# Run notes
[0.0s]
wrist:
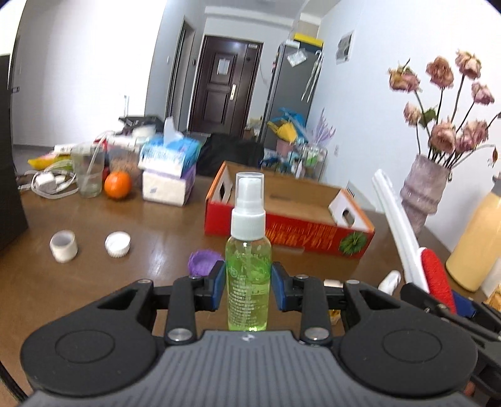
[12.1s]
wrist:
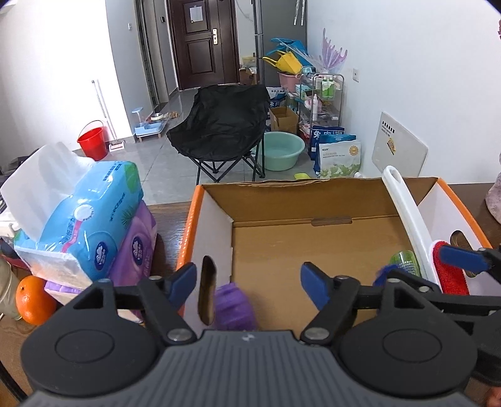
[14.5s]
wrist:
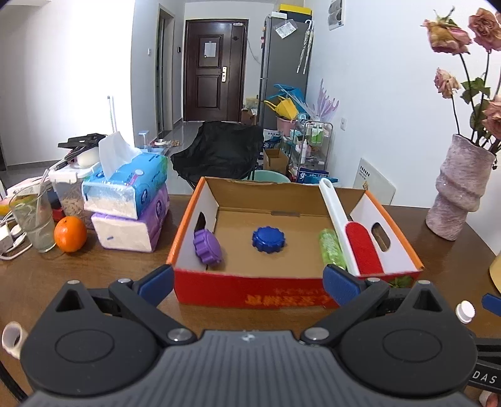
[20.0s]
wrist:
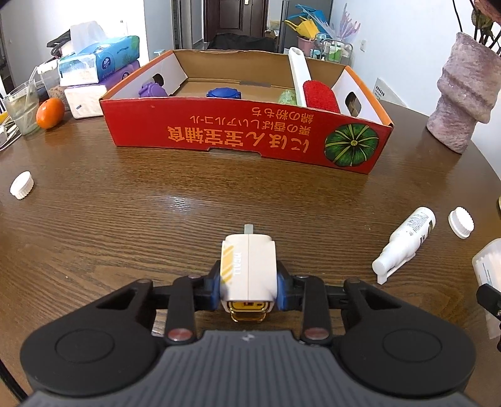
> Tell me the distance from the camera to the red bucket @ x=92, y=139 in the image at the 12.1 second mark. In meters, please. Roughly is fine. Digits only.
1.93
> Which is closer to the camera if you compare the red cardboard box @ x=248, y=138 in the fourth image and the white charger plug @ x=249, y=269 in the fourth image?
white charger plug
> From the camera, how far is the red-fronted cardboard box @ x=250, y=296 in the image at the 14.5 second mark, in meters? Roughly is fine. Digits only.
0.26
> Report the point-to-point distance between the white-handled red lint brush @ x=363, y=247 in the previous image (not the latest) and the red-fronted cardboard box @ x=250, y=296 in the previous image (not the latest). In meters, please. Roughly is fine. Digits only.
0.19
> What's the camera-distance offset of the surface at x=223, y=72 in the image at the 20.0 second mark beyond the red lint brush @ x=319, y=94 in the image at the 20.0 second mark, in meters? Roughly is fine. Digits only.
0.11
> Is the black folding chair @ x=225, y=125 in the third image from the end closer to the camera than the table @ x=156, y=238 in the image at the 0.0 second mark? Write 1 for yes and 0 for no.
0
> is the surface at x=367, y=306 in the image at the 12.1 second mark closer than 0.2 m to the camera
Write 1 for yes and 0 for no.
1
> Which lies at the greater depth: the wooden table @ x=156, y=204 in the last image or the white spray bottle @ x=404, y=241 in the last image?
wooden table
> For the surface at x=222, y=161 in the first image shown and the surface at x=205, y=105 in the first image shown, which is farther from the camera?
surface at x=205, y=105 in the first image shown
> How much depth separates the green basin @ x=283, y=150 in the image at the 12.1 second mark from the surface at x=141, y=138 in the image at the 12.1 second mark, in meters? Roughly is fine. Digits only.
0.59
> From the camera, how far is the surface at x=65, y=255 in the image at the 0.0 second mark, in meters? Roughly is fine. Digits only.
0.27
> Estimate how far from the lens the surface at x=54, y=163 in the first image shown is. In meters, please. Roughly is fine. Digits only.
0.48
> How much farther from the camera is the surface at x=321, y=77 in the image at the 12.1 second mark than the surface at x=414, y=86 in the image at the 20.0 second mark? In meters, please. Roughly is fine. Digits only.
0.72
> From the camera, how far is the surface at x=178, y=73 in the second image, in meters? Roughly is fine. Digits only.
3.68
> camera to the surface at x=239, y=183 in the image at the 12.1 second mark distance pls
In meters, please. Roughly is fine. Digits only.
0.25
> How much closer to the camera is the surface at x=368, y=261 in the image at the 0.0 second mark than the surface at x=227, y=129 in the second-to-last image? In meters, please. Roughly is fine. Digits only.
1.13
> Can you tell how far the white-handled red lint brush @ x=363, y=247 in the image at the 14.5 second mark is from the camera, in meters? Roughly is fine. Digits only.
0.32
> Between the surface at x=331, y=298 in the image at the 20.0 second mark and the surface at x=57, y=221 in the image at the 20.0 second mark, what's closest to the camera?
surface at x=331, y=298 in the image at the 20.0 second mark
